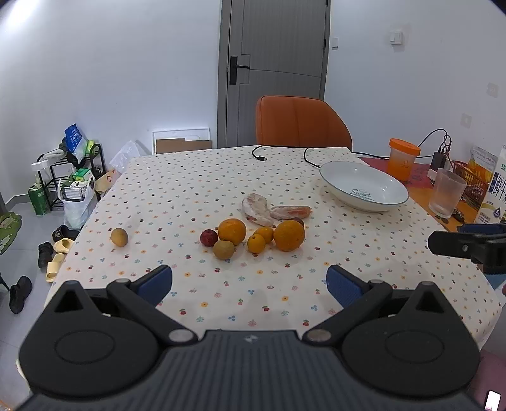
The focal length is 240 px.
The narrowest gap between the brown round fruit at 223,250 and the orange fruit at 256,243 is 2.1 cm.
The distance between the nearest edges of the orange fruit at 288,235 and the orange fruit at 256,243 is 1.3 cm.
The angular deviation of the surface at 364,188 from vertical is 86°.
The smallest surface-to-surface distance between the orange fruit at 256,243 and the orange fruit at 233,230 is 0.9 cm.
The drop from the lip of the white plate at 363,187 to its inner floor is 3.4 cm.
